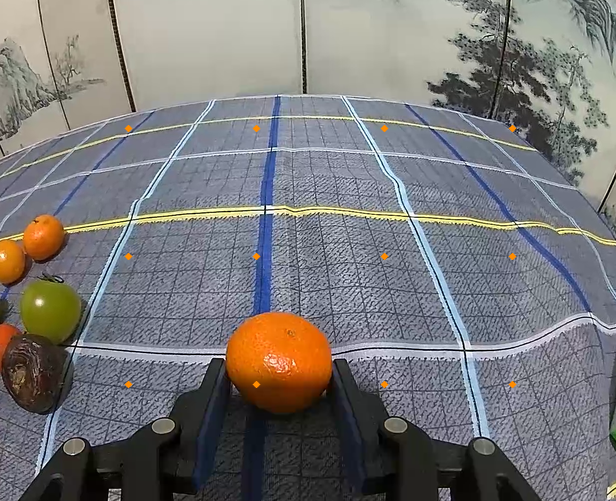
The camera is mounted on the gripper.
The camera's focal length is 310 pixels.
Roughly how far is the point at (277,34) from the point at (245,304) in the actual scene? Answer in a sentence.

I get 75.2 cm.

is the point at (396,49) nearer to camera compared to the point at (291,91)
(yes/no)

Yes.

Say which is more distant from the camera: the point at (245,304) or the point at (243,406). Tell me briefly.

The point at (245,304), I'd say.

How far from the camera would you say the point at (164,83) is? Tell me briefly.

Around 69.6 cm.

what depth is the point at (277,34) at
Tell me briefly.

63.2 cm.

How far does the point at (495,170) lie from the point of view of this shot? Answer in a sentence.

I'd say 29.6 cm.

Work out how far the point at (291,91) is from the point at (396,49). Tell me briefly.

roughly 29.9 cm

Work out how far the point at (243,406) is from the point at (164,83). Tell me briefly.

About 87.3 cm.

